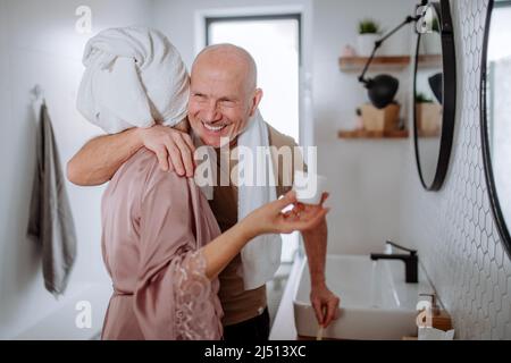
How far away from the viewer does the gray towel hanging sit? The gray towel hanging has a depth from the camera of 2.36 metres.
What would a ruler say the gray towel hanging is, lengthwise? Along its longest axis, the gray towel hanging measures 0.67 metres.
